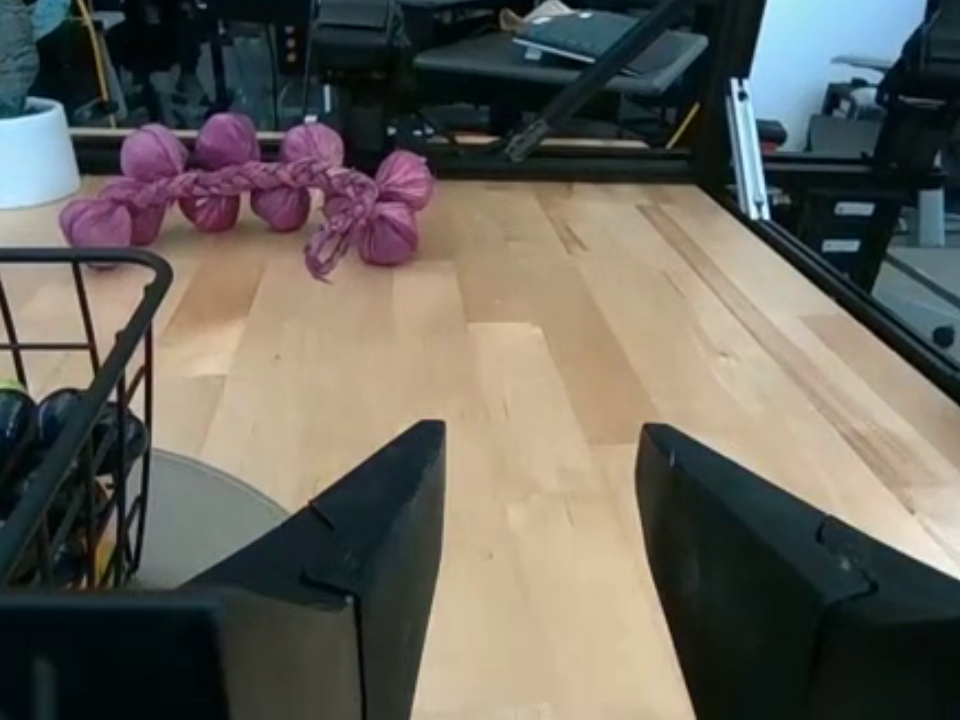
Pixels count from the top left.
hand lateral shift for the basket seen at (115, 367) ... left by 10.6 centimetres
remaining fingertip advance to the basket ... 7.4 centimetres
